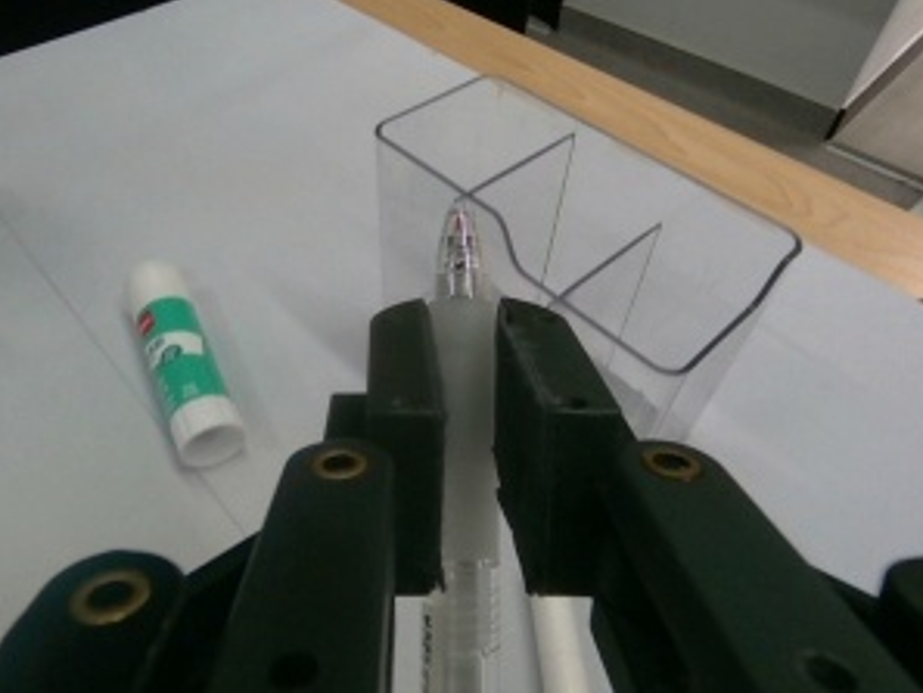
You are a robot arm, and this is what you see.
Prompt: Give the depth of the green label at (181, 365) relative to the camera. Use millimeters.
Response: Somewhere near 260 millimeters.

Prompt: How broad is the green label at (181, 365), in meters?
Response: Probably around 0.021 meters.

